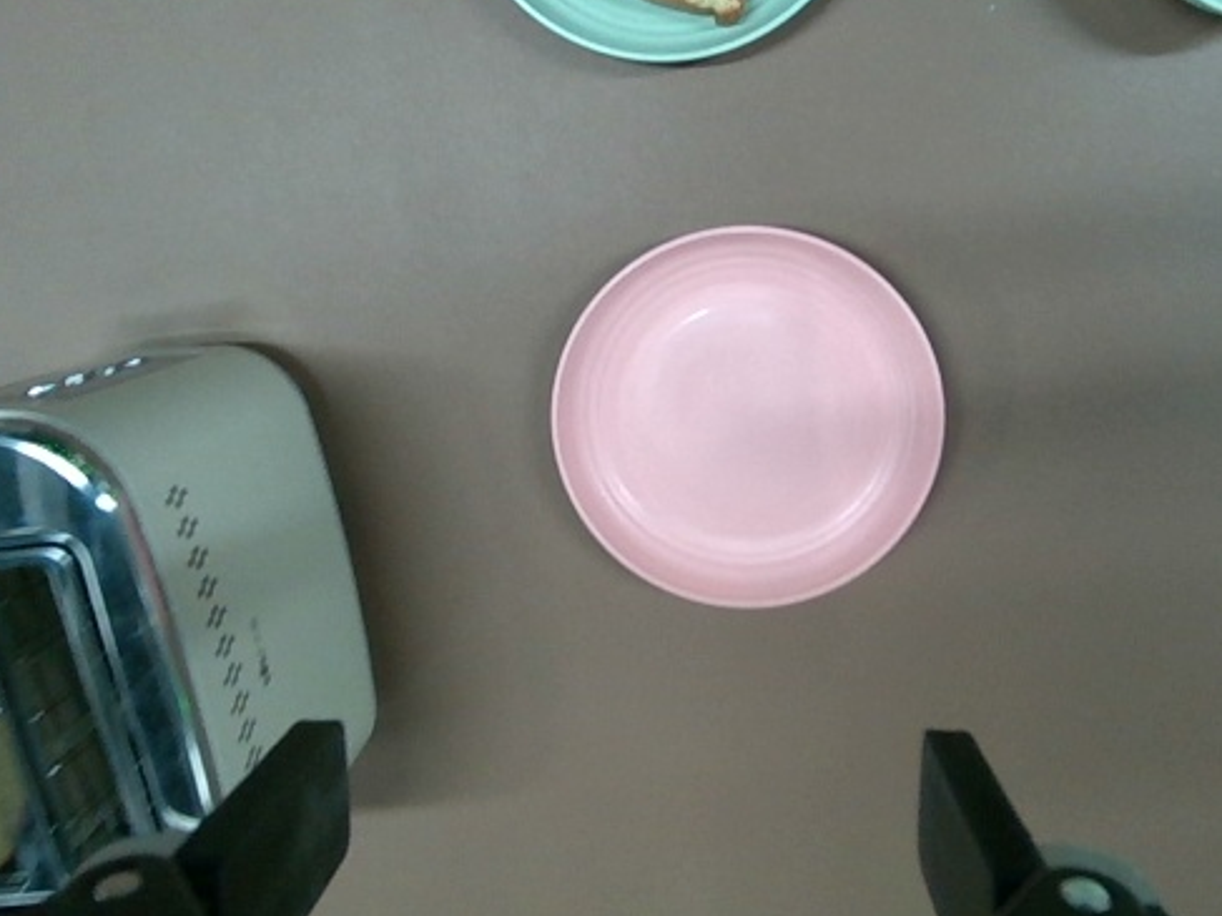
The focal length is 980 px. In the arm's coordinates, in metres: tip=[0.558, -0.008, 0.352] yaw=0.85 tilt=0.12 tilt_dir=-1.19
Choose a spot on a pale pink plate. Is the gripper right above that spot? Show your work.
Pale pink plate: at (751, 417)
Spot straight below the gripper: (715, 401)
Offset right in the image ≈ 0.019 m
Offset up in the image ≈ -0.009 m
Image right, in the arm's axes = (cos(yaw), sin(yaw)) = (cos(0.85), sin(0.85)) = (0.660, 0.751)
Image up, in the arm's axes = (-sin(yaw), cos(yaw)) = (-0.751, 0.660)
Move = offset right · image right + offset up · image up = 0.019 · (0.660, 0.751) + (-0.009) · (-0.751, 0.660) = (0.019, 0.008) m
Target = tip + move = (0.558, -0.008) + (0.019, 0.008) = (0.577, 0.000) m
Distance to move = √(0.019² + 0.008²) = 0.021 m
Lined up (within 0.02 m)? 0.021 ≥ 0.02, so no
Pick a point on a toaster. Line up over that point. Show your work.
Toaster: at (111, 603)
Spot straight below the gripper: (715, 401)
Offset right in the image ≈ -0.222 m
Offset up in the image ≈ -0.043 m
Image right, in the arm's axes = (cos(yaw), sin(yaw)) = (cos(0.85), sin(0.85)) = (0.660, 0.751)
Image up, in the arm's axes = (-sin(yaw), cos(yaw)) = (-0.751, 0.660)
Move = offset right · image right + offset up · image up = -0.222 · (0.660, 0.751) + (-0.043) · (-0.751, 0.660) = (-0.114, -0.195) m
Target = tip + move = (0.558, -0.008) + (-0.114, -0.195) = (0.444, -0.203) m
Distance to move = √((-0.114)² + (-0.195)²) = 0.226 m
Lined up before the move (within 0.02 m)? 0.226 ≥ 0.02, so no
